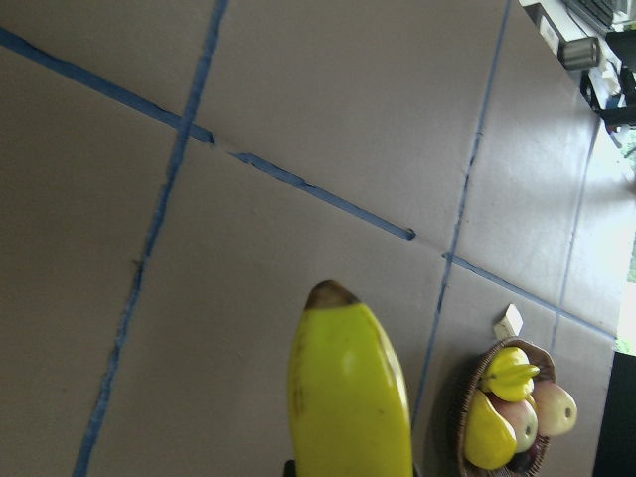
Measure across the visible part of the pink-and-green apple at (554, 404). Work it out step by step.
Real size ≈ 7.8 cm
Edge pixels: (551, 382), (560, 434)
Size in pixels = √((560 − 551)² + (434 − 382)²) = 53 px
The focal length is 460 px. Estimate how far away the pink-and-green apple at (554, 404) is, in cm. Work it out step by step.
Depth = focal length × real size ÷ size in pixels = 460 × 7.8 ÷ 53 = 67.7 cm
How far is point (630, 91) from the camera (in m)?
1.289
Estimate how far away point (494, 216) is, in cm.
68.7
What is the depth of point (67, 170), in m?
0.302
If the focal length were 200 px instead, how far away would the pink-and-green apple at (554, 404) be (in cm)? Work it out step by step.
Depth = focal length × real size ÷ size in pixels = 200 × 7.8 ÷ 53 = 29.4 cm
